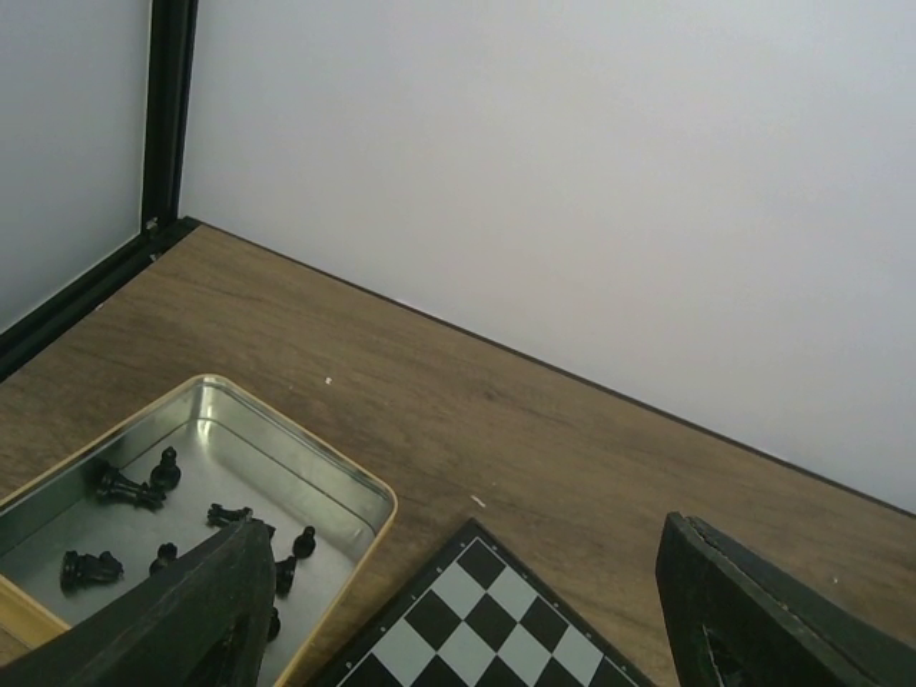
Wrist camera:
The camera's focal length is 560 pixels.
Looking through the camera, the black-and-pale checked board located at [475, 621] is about 39.8 centimetres away.
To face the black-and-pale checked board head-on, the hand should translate 0.8 centimetres right and 27.3 centimetres down.
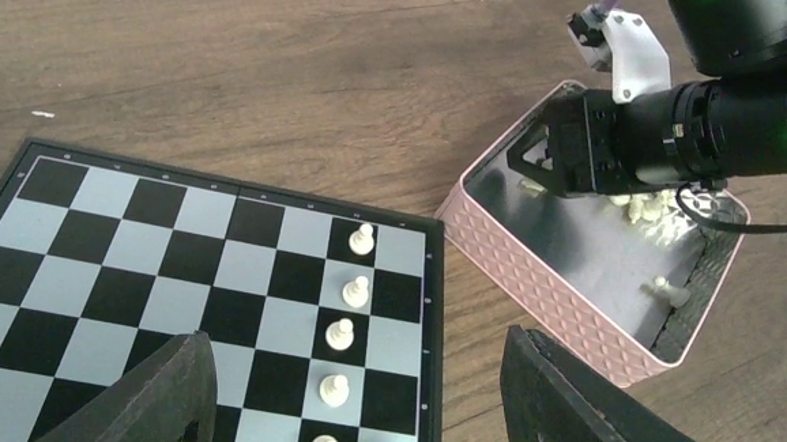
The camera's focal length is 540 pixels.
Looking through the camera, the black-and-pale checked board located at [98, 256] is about 30.8 centimetres away.
